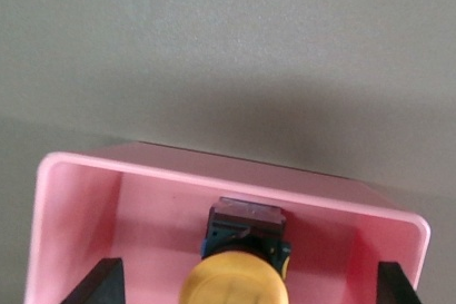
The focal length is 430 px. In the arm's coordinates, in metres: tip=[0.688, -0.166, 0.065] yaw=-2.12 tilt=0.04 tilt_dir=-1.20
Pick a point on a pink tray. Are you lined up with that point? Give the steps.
Pink tray: pixel (136, 170)
Going straight down, the gripper lands at: (254, 272)
Gap right in the picture ≈ -0.041 m
Gap up in the picture ≈ 0.042 m
Picture right, in the arm's axes = (cos(yaw), sin(yaw)) = (cos(-2.12), sin(-2.12)) = (-0.522, -0.853)
Picture up, in the arm's axes = (-sin(yaw), cos(yaw)) = (0.853, -0.522)
Move = gap right · picture right + gap up · picture up = -0.041 · (-0.522, -0.853) + 0.042 · (0.853, -0.522) = (0.057, 0.013) m
Target = tip + move = (0.688, -0.166) + (0.057, 0.013) = (0.745, -0.153) m
Length of the move = √(0.057² + 0.013²) = 0.058 m
Lined up (within 0.02 m)? 0.058 ≥ 0.02, so no
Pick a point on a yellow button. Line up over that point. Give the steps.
Yellow button: pixel (234, 303)
Going straight down, the gripper lands at: (254, 272)
Gap right in the picture ≈ -0.006 m
Gap up in the picture ≈ -0.003 m
Picture right, in the arm's axes = (cos(yaw), sin(yaw)) = (cos(-2.12), sin(-2.12)) = (-0.522, -0.853)
Picture up, in the arm's axes = (-sin(yaw), cos(yaw)) = (0.853, -0.522)
Move = gap right · picture right + gap up · picture up = -0.006 · (-0.522, -0.853) + (-0.003) · (0.853, -0.522) = (0.001, 0.007) m
Target = tip + move = (0.688, -0.166) + (0.001, 0.007) = (0.689, -0.159) m
Length of the move = √(0.001² + 0.007²) = 0.007 m
Lined up already (within 0.02 m)? 0.007 < 0.02, so yes
